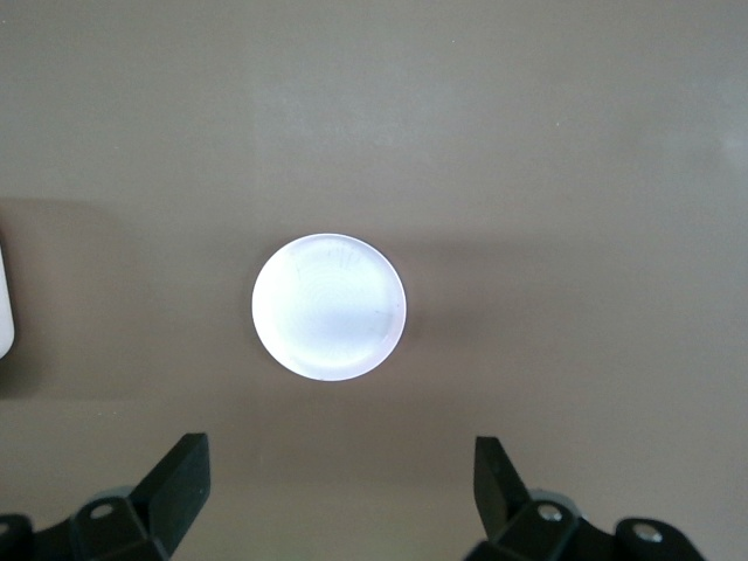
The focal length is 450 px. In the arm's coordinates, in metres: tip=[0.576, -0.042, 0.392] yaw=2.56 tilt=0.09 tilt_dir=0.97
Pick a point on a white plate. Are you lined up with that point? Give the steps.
White plate: at (329, 297)
Going straight down, the gripper lands at: (364, 265)
Error right in the image ≈ -0.045 m
Error up in the image ≈ -0.039 m
Image right, in the arm's axes = (cos(yaw), sin(yaw)) = (cos(2.56), sin(2.56)) = (-0.836, 0.549)
Image up, in the arm's axes = (-sin(yaw), cos(yaw)) = (-0.549, -0.836)
Move = error right · image right + error up · image up = -0.045 · (-0.836, 0.549) + (-0.039) · (-0.549, -0.836) = (0.059, 0.008) m
New position = tip + move = (0.576, -0.042) + (0.059, 0.008) = (0.635, -0.034) m
Distance to move = √(0.059² + 0.008²) = 0.060 m
Lined up (within 0.02 m)? 0.060 ≥ 0.02, so no
